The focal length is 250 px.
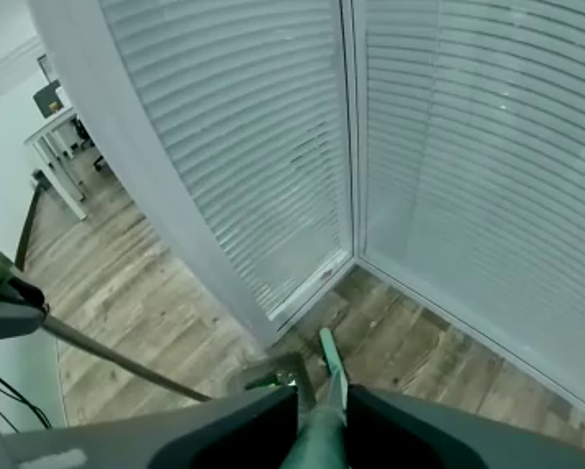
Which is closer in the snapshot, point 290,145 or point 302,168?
point 290,145

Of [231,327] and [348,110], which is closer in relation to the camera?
[348,110]

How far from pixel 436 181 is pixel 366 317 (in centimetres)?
47.0

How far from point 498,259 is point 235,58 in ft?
2.139

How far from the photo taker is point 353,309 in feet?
2.542

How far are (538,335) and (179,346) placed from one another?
113.1cm

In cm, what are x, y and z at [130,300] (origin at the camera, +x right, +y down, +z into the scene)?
(-73.6, 27.6, 100.7)

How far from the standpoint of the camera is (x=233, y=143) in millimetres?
422

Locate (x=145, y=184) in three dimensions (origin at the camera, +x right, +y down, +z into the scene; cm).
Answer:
(-20.1, -7.2, 32.3)

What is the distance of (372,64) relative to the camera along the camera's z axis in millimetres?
449

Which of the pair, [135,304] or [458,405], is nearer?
[458,405]

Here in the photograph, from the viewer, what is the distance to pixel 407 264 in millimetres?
733

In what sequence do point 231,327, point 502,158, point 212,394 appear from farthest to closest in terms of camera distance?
point 231,327
point 212,394
point 502,158

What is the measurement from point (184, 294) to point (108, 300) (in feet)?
1.470

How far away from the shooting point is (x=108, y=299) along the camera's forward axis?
3.437 ft

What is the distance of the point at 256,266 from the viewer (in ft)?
1.971

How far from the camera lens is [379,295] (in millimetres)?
788

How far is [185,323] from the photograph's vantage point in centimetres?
86.8

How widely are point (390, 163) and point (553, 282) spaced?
0.463m

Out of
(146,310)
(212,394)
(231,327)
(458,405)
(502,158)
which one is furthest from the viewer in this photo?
(146,310)

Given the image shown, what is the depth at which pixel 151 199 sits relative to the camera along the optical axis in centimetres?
33.9

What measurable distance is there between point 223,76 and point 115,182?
2.231 metres

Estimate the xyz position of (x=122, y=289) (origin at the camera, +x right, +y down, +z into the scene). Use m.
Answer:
(-0.823, 0.238, 1.071)
